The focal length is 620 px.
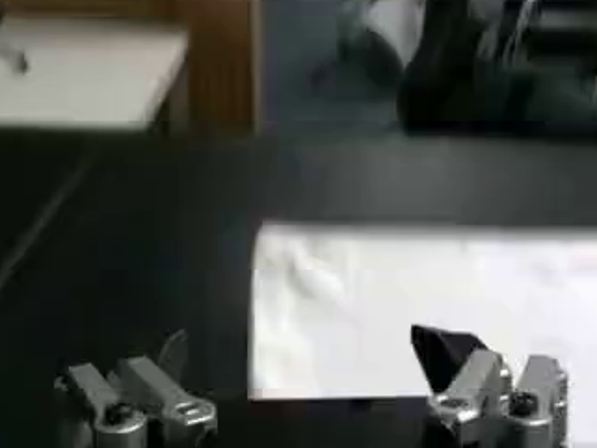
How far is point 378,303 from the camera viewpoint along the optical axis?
17.73 inches

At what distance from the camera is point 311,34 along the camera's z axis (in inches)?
172.14

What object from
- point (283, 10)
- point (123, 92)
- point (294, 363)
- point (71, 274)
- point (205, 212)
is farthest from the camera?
point (283, 10)

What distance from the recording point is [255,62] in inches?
44.45

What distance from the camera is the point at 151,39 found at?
1.083 meters

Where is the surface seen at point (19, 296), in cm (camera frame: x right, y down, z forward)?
(-20.3, 5.2, 43.9)

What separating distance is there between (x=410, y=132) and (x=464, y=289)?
1.499m

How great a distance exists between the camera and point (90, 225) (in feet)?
1.719

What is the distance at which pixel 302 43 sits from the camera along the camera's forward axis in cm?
413.2

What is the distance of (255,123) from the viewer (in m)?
1.199

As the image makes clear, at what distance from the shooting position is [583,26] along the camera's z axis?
3674 mm

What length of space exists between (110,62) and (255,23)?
27.6 cm

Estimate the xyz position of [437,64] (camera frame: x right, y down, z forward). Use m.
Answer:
(0.400, -0.462, 1.765)

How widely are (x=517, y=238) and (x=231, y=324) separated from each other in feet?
0.853

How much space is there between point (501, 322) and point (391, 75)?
3396 mm

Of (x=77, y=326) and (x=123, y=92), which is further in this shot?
(x=123, y=92)

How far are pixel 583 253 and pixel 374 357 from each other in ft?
0.725

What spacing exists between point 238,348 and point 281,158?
11.60 inches

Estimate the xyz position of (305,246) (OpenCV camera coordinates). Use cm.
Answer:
(0.5, 1.8, 51.2)

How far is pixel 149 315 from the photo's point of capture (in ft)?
1.411

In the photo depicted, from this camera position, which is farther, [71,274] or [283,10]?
[283,10]

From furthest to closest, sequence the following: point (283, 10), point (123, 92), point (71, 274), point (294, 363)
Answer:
1. point (283, 10)
2. point (123, 92)
3. point (71, 274)
4. point (294, 363)

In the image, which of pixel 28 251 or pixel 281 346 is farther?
pixel 28 251
